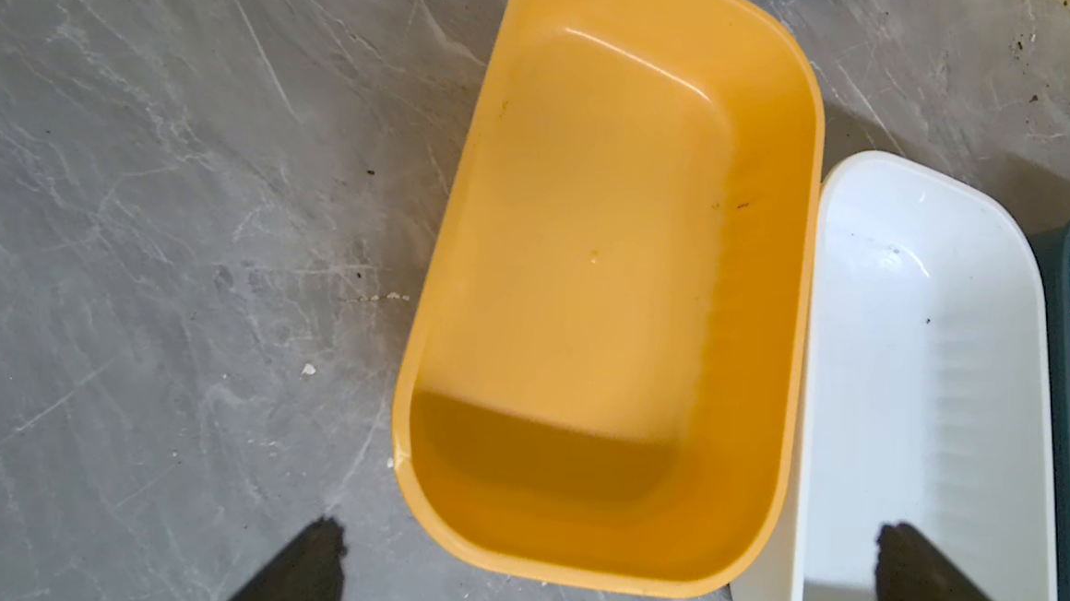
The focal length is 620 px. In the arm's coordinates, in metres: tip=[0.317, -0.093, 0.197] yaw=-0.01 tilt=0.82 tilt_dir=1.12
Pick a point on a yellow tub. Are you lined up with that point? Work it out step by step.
Yellow tub: at (604, 357)
Spot straight below the gripper: (417, 448)
Offset right in the image ≈ 0.086 m
Offset up in the image ≈ 0.036 m
Image right, in the arm's axes = (cos(yaw), sin(yaw)) = (cos(-0.01), sin(-0.01)) = (1.000, -0.010)
Image up, in the arm's axes = (-sin(yaw), cos(yaw)) = (0.010, 1.000)
Move = offset right × image right + offset up × image up = 0.086 × (1.000, -0.010) + 0.036 × (0.010, 1.000) = (0.086, 0.035) m
Goal = tip + move = (0.317, -0.093) + (0.086, 0.035) = (0.403, -0.058) m
Distance to move = √(0.086² + 0.035²) = 0.093 m
Lined up (within 0.02 m)? 0.093 ≥ 0.02, so no
